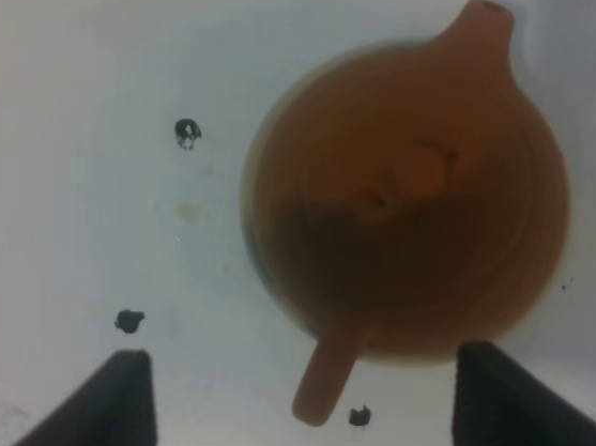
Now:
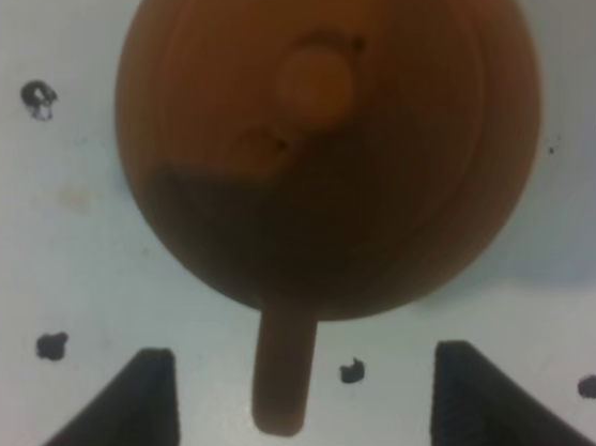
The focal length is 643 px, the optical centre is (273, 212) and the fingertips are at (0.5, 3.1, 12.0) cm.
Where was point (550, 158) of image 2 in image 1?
[561, 293]
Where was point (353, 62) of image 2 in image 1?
[447, 164]
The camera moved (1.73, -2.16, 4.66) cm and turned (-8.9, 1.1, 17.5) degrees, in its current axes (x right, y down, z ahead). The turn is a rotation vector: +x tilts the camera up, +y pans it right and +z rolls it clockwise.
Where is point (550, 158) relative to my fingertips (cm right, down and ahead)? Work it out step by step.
In image 1: (561, 293)
Lens distortion: small
Without the rotation = (561, 293) rotated by (8.9, -1.1, -17.5) degrees = (543, 106)
Disparity in y = 106 - 158 = -52 px
Pixels from centre = 106 - 212 = -106 px
Depth = (focal length * move down - pixels from centre * move ahead) / disparity = (643 * (-2.16) - (-106) * 4.66) / (-52) = (-1388.88 - (-493.96)) / (-52) = -894.92 / (-52) = 17.2 cm
Right of the camera = (x - centre x) * depth / focal length = (550 - 273) * 17.2 / 643 = 7.4 cm
Down from the camera = (y - centre y) * depth / focal length = (158 - 212) * 17.2 / 643 = -1.4 cm
From the fingertips = (right, down, depth) - fingertips = (7.4, -1.4, 17.2) - (0.5, 3.1, 12.0) = (6.9, -4.5, 5.2) cm
Is that point where the fingertips would close? no
